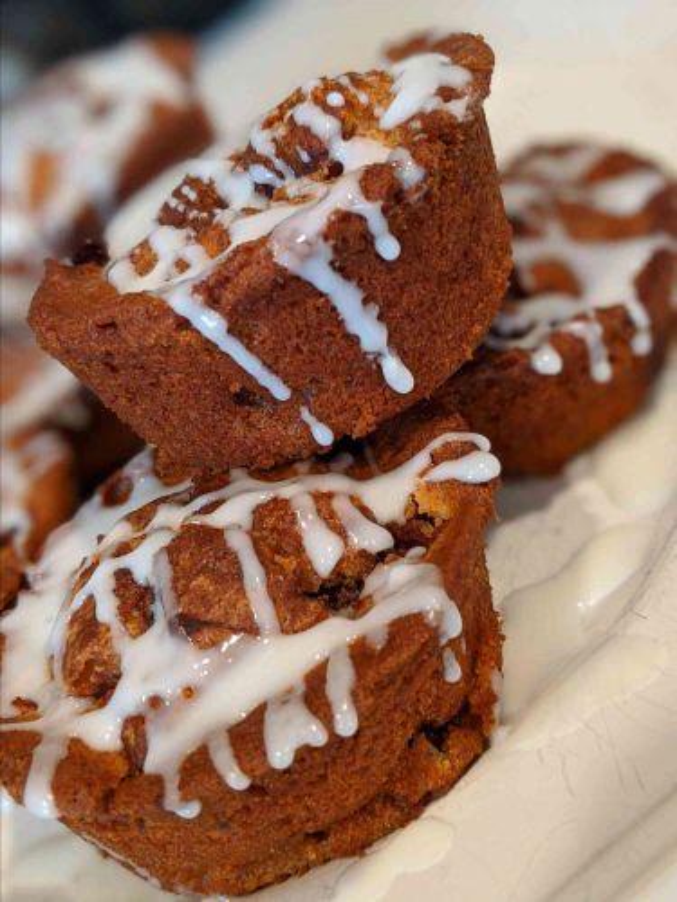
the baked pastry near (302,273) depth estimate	210 mm
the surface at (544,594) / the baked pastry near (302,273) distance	68 mm
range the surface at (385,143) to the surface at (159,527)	61 mm
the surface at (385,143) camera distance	218 mm
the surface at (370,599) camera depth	213 mm
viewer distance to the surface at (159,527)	230 mm
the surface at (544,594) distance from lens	247 mm
